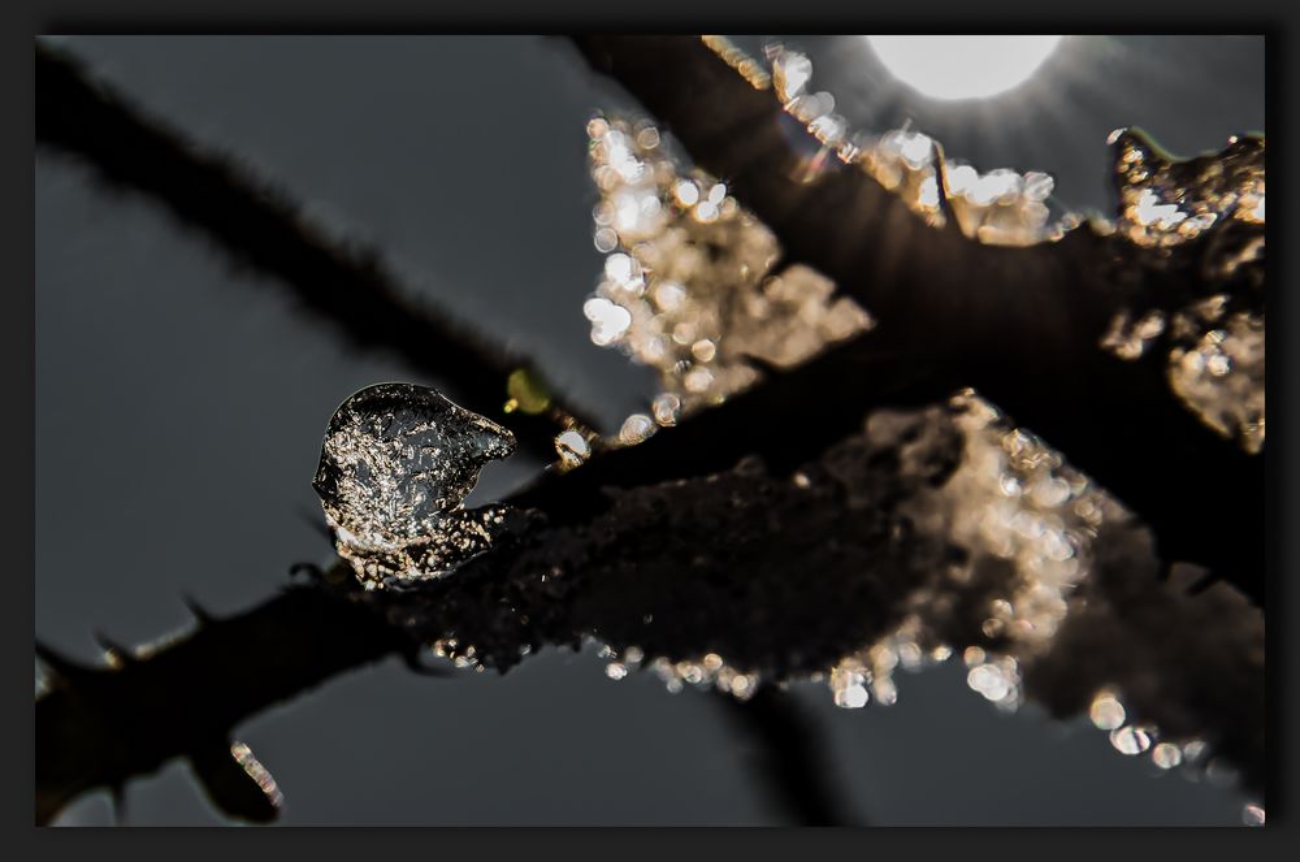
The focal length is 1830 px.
Not the length, the width: how wide is the frost crystal cluster at (1227, 260)?
1.0 cm.

Tell me the width of the melting ice crystal in the real world.
1.2 cm.

Checking: how far is the frost crystal cluster at (1227, 260) from my camera right now?
[a] 2.5 cm [b] 1.2 cm [c] 5.4 cm [d] 11.7 cm
[d] 11.7 cm

Quick one: depth of the tree branch at (979, 307)?
[a] 2.4 cm [b] 1.1 cm [c] 5.1 cm [d] 11.1 cm
[d] 11.1 cm

How long is the frost crystal cluster at (1227, 260) in reality?
1.9 cm.

depth of the melting ice crystal
[a] 7.0 cm [b] 30.7 cm [c] 18.8 cm [d] 11.5 cm
[d] 11.5 cm

